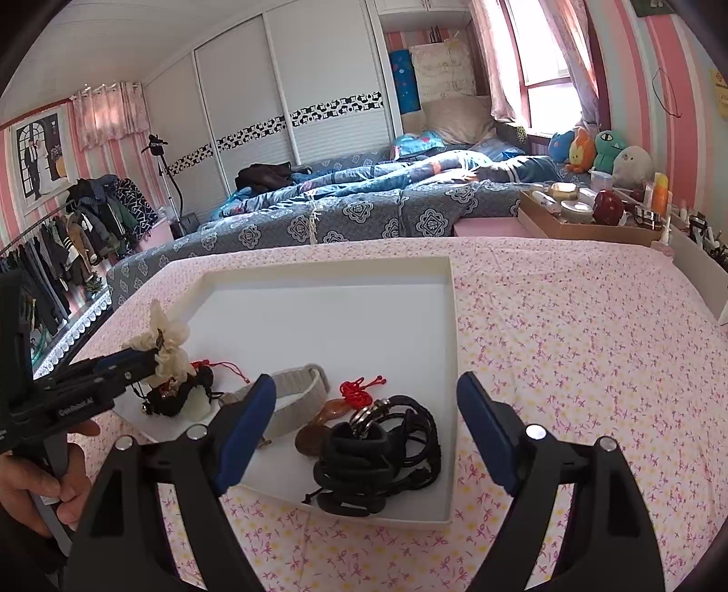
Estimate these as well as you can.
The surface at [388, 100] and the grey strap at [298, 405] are 105 inches apart.
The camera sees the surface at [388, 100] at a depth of 81 inches.
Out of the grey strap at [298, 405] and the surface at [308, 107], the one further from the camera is the surface at [308, 107].
